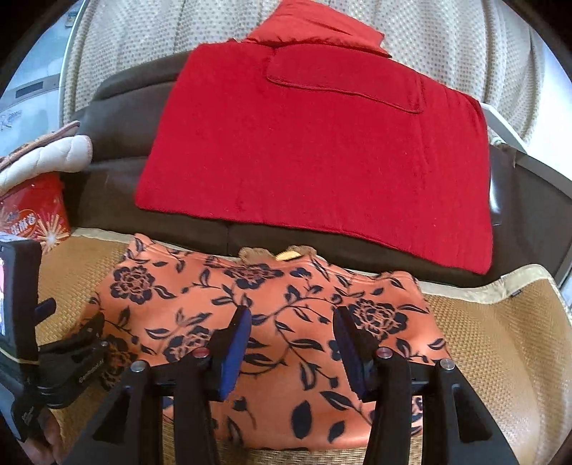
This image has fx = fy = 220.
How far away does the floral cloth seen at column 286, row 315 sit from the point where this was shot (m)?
Approx. 0.239 meters
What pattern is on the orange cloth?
Dark flowers and leafy vines
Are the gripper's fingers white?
No, they're black
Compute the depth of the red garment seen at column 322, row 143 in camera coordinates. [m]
Approx. 0.389 meters
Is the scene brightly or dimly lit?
Brightly
